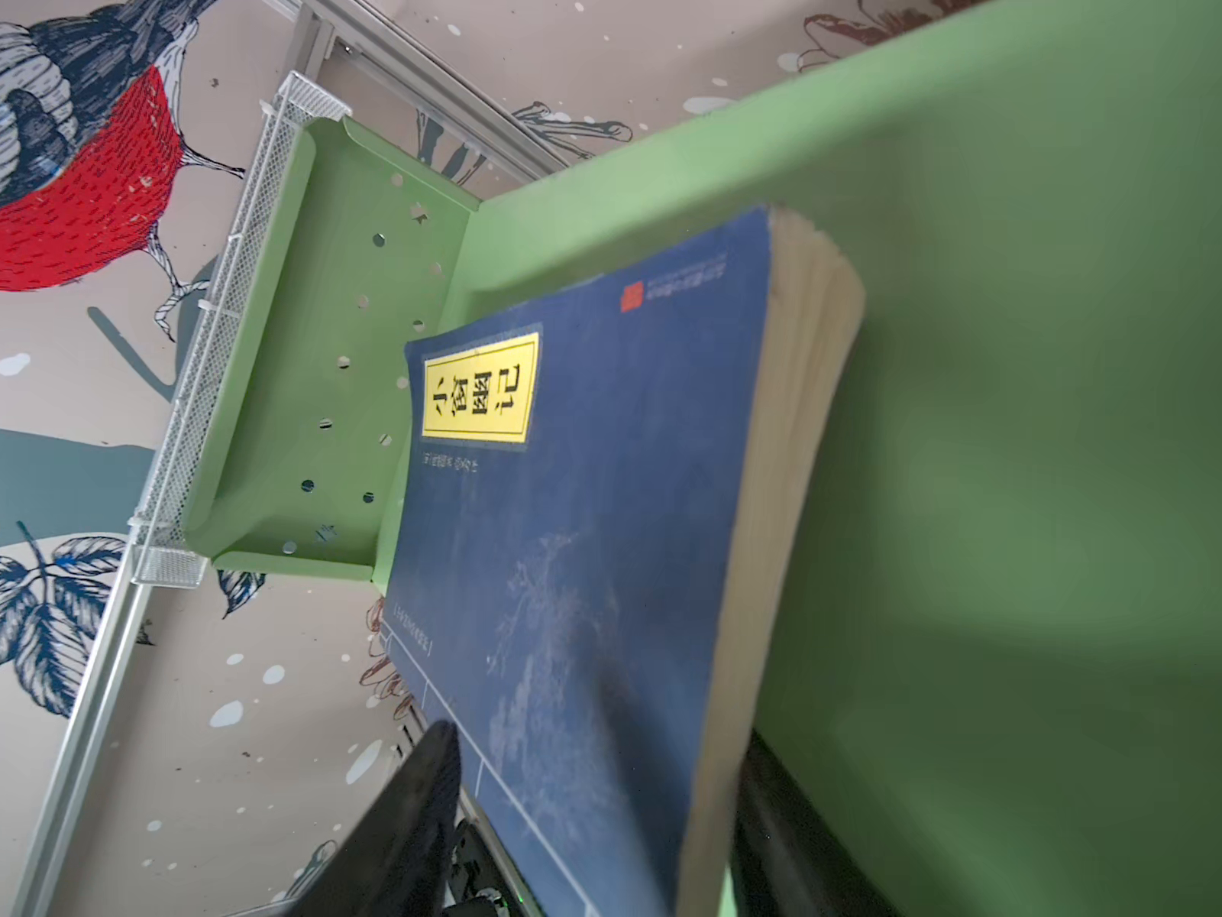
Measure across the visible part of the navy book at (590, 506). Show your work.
Real size: about 13.1 cm
Opposite edges: (507, 848), (651, 258)
Size in the image = sqrt((651 - 507)^2 + (848 - 258)^2) = 607 px
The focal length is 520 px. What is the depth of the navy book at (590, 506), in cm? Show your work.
Distance from the camera = focal length * real size / size in the image = 520 * 13.1 / 607 = 11.2 cm
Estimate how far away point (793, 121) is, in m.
0.129
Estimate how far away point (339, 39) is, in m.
0.534
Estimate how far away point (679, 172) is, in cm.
15.8
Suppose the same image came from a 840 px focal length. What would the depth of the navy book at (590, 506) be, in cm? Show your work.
Distance from the camera = focal length * real size / size in the image = 840 * 13.1 / 607 = 18.1 cm
